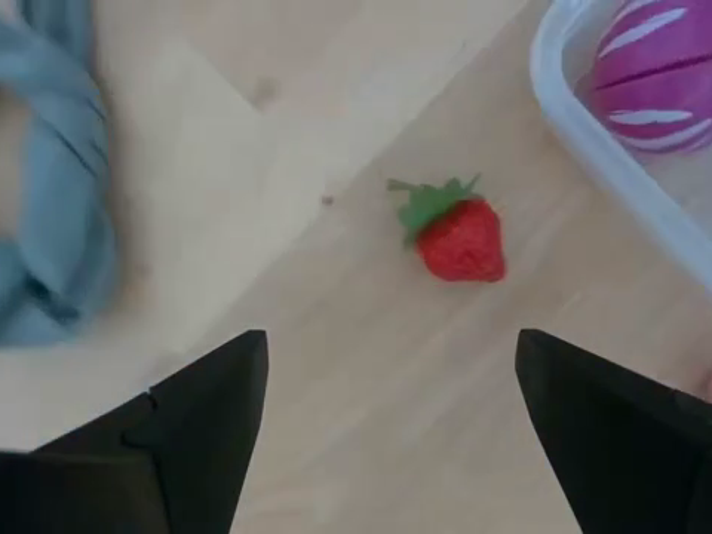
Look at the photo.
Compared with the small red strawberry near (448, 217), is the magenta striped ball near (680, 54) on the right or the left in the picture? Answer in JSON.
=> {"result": "right"}
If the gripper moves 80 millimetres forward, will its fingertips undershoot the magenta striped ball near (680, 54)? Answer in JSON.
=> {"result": false}
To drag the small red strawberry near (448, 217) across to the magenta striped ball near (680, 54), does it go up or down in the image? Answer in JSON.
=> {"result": "up"}
